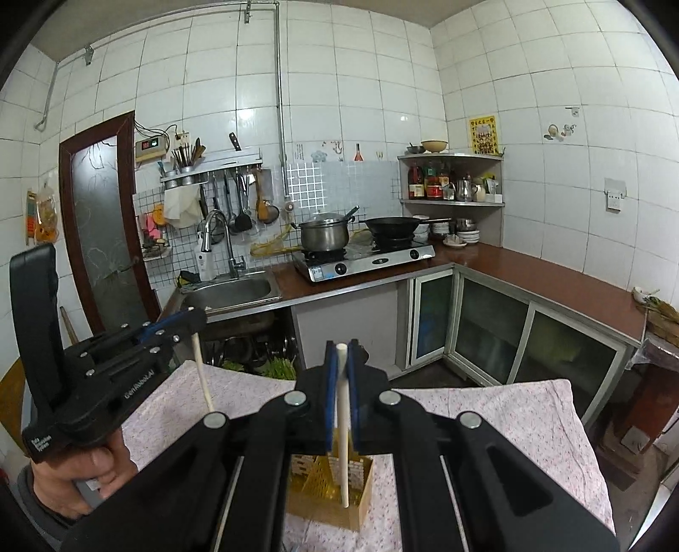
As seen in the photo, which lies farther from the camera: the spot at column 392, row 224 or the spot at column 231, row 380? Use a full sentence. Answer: Comparing the spot at column 392, row 224 with the spot at column 231, row 380, the object at greater depth is the spot at column 392, row 224.
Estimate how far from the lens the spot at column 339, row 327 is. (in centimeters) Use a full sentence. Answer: The depth of the spot at column 339, row 327 is 127 cm.
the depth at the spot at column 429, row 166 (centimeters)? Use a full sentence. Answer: From the viewpoint of this photo, the spot at column 429, row 166 is 164 cm away.
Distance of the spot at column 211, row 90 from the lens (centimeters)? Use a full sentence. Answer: The spot at column 211, row 90 sits 111 cm from the camera.
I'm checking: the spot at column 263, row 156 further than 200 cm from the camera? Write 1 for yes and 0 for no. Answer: 0
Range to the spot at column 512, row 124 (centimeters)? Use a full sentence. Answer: The spot at column 512, row 124 appears at a camera distance of 122 cm.
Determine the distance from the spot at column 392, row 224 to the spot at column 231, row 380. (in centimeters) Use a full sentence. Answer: The Euclidean distance from the spot at column 392, row 224 to the spot at column 231, row 380 measures 110 cm.
